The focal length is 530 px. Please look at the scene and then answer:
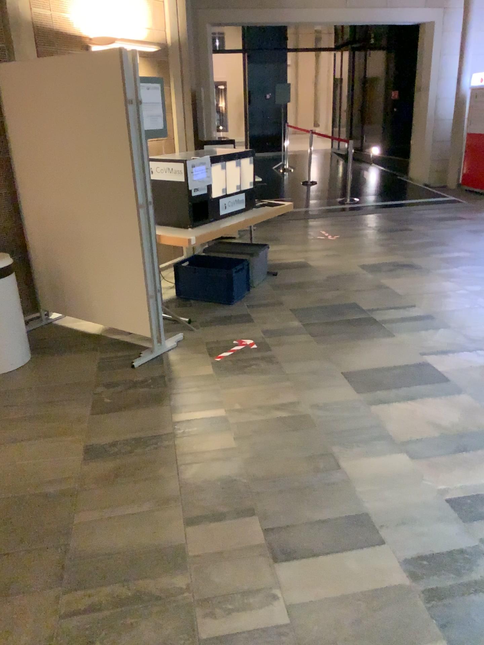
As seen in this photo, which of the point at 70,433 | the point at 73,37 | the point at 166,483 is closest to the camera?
the point at 166,483

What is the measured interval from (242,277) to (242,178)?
88 centimetres

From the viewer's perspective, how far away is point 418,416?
2.88 m

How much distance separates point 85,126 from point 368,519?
281 cm

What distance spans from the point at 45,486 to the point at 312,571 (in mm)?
1268

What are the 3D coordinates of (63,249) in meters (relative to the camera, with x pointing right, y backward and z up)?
(-1.31, -3.94, 0.49)

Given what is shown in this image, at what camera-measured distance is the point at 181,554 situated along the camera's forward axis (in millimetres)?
2029

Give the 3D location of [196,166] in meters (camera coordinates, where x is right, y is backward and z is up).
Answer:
(-0.36, -4.28, 1.20)

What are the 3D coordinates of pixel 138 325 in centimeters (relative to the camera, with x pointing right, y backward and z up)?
(-71, -370, -7)

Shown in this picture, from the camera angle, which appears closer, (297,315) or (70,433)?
(70,433)

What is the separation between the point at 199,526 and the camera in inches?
85.1

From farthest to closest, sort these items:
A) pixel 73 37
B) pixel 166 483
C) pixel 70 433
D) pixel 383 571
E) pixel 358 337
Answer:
1. pixel 73 37
2. pixel 358 337
3. pixel 70 433
4. pixel 166 483
5. pixel 383 571

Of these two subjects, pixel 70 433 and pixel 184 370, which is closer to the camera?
pixel 70 433

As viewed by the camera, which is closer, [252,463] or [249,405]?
[252,463]

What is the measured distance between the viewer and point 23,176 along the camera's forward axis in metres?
3.91

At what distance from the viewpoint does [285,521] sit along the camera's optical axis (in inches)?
85.4

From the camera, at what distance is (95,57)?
10.4 feet

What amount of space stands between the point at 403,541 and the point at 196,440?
3.68ft

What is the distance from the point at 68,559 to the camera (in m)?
2.03

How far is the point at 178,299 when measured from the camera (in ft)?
15.8

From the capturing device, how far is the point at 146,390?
3266mm

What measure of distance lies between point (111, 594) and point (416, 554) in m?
1.12

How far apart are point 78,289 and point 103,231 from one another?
60 centimetres
